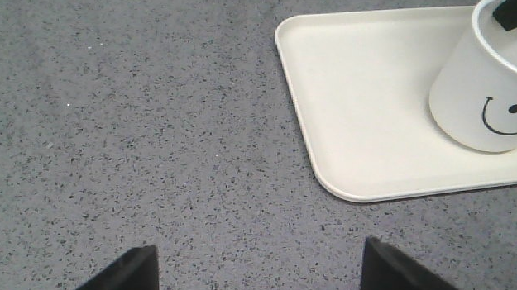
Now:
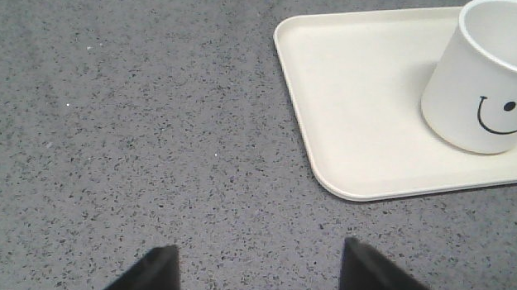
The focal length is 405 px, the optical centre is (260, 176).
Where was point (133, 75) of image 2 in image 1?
[134, 75]
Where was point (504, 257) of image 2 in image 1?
[506, 258]
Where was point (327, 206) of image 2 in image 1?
[328, 206]
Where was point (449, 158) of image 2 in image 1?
[451, 158]
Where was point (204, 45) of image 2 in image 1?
[205, 45]
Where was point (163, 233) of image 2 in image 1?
[164, 234]
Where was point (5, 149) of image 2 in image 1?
[5, 149]
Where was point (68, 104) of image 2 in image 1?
[68, 104]
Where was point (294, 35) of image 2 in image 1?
[295, 34]
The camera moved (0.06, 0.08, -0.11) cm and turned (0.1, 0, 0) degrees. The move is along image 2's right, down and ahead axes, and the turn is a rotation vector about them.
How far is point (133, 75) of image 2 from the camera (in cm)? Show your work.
Same point in image 1: (134, 75)
Lens distortion: small
Corrected for the turn = (134, 75) rotated by (-0.1, 0, 0) degrees = (134, 76)
Parallax in x = 134 - 133 = 1 px, too small to triangulate
Depth ≈ 36.7 cm
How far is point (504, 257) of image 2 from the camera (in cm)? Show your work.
Same point in image 1: (506, 258)
Lens distortion: small
Corrected for the turn = (506, 258) rotated by (-0.1, 0, 0) degrees = (506, 259)
Parallax in x = 506 - 504 = 2 px, too small to triangulate
Depth ≈ 28.4 cm
